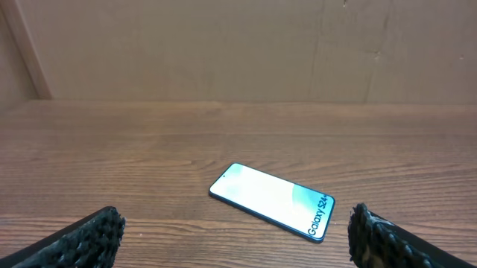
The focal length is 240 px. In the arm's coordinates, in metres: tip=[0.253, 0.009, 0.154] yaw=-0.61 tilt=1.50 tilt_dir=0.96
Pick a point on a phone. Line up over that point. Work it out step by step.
Phone: at (292, 205)
Going straight down, the gripper lands: below the image
Offset right in the image ≈ 0.071 m
Offset up in the image ≈ 0.155 m
Image right, in the arm's axes = (cos(yaw), sin(yaw)) = (cos(-0.61), sin(-0.61)) = (0.820, -0.573)
Image up, in the arm's axes = (-sin(yaw), cos(yaw)) = (0.573, 0.820)
Move = offset right × image right + offset up × image up = 0.071 × (0.820, -0.573) + 0.155 × (0.573, 0.820) = (0.147, 0.086) m
Goal = tip + move = (0.253, 0.009) + (0.147, 0.086) = (0.400, 0.095) m
Distance to move = √(0.147² + 0.086²) = 0.170 m
Lined up already (within 0.02 m)? 0.170 ≥ 0.02, so no
